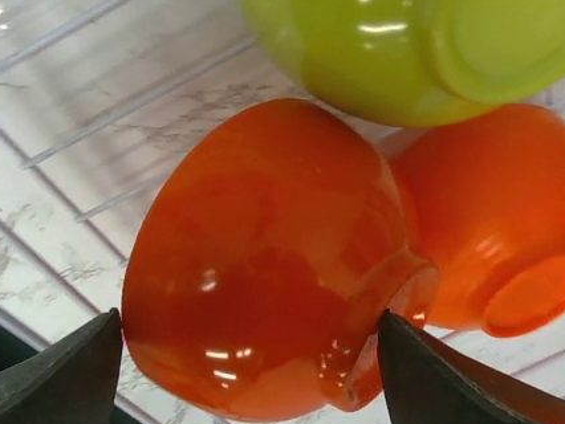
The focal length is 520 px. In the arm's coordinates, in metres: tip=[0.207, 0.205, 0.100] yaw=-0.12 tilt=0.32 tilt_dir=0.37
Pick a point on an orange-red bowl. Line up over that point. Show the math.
Orange-red bowl: at (257, 265)
Spot straight below the gripper: (248, 325)
Error right in the image ≈ 0.000 m
Error up in the image ≈ 0.029 m
Image right, in the arm's axes = (cos(yaw), sin(yaw)) = (cos(-0.12), sin(-0.12)) = (0.993, -0.120)
Image up, in the arm's axes = (-sin(yaw), cos(yaw)) = (0.120, 0.993)
Move = error right * image right + error up * image up = 0.000 * (0.993, -0.120) + 0.029 * (0.120, 0.993) = (0.003, 0.029) m
Goal = tip + move = (0.207, 0.205) + (0.003, 0.029) = (0.210, 0.234) m
Distance to move = sqrt(0.003^2 + 0.029^2) = 0.029 m
Already lined up (within 0.02 m)? 0.029 >= 0.02, so no
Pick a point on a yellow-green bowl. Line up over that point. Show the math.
Yellow-green bowl: at (430, 12)
Spot straight below the gripper: (248, 325)
Error right in the image ≈ 0.041 m
Error up in the image ≈ 0.081 m
Image right, in the arm's axes = (cos(yaw), sin(yaw)) = (cos(-0.12), sin(-0.12)) = (0.993, -0.120)
Image up, in the arm's axes = (-sin(yaw), cos(yaw)) = (0.120, 0.993)
Move = error right * image right + error up * image up = 0.041 * (0.993, -0.120) + 0.081 * (0.120, 0.993) = (0.050, 0.076) m
Goal = tip + move = (0.207, 0.205) + (0.050, 0.076) = (0.257, 0.281) m
Distance to move = sqrt(0.050^2 + 0.076^2) = 0.091 m
Already lined up (within 0.02 m)? 0.091 >= 0.02, so no
